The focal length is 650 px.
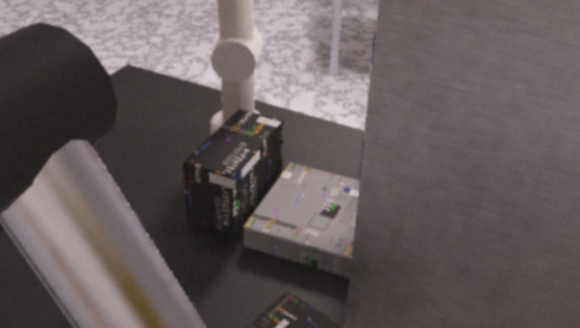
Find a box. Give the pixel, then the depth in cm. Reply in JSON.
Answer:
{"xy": [233, 170], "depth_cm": 68.5}

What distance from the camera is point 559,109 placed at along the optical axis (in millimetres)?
277

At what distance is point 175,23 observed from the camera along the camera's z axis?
8.955 ft

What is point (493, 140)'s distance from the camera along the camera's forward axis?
0.987ft

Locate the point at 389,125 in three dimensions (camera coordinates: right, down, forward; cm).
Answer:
(5.0, -1.9, 32.5)

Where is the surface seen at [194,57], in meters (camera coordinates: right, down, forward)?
(-0.360, -0.407, 2.477)

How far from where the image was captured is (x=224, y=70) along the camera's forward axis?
77.8 centimetres

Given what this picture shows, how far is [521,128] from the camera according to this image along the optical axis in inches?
11.45

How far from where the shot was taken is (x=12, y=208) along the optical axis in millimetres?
292

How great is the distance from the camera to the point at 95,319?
0.311 metres

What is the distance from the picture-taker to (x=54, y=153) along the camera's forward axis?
11.44 inches
